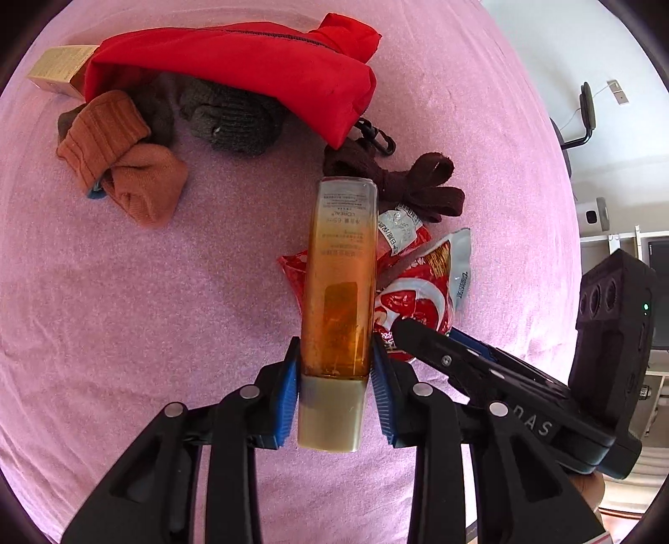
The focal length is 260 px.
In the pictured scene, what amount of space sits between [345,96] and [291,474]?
0.237 metres

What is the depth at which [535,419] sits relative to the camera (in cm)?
7.3

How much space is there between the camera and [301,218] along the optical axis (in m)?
0.151

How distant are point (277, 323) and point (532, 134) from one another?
0.501 m

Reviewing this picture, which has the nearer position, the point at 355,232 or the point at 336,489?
the point at 355,232

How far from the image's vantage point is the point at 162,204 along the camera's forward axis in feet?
0.391

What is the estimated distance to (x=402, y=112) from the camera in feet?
0.602

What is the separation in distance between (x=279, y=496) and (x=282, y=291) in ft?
0.510

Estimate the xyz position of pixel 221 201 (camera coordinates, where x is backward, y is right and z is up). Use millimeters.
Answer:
(-133, -65, 45)

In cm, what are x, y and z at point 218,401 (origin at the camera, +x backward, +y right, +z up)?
(-12.8, -6.9, -7.2)

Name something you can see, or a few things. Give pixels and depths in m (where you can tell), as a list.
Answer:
- brown strap (410, 184): 0.159 m
- red pouch (234, 70): 0.090 m
- tan box (58, 67)
- amber bottle (341, 285): 0.108 m

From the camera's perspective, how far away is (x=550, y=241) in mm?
285

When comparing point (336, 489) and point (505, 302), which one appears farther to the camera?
point (505, 302)

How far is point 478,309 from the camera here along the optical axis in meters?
0.209

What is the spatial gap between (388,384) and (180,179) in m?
0.150

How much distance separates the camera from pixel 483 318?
0.696 ft

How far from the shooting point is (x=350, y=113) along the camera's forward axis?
0.380 feet

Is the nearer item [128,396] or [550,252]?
[128,396]
